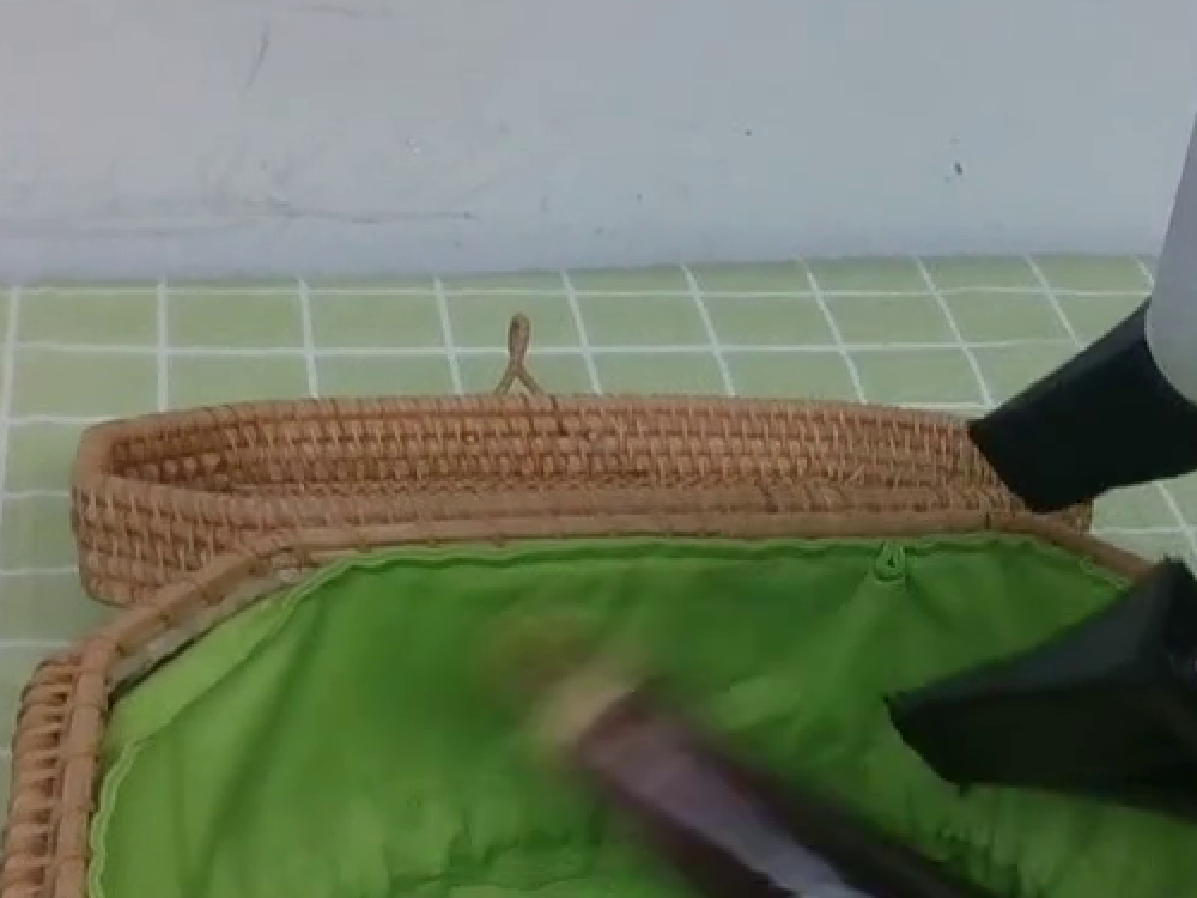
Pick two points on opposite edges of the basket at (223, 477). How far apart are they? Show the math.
Real size ≈ 22.2 cm
Opposite edges: (73, 484), (864, 404)
Size in the image = √((864 − 73)² + (484 − 404)²) = 795 px
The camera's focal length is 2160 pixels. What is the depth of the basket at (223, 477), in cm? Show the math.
Distance = focal length × real size ÷ size in the image = 2160 × 22.2 ÷ 795 = 60.3 cm
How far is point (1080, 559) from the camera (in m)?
0.51
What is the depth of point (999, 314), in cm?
85.9
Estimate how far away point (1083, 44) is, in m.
0.82
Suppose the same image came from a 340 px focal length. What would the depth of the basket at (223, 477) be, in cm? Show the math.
Distance = focal length × real size ÷ size in the image = 340 × 22.2 ÷ 795 = 9.5 cm
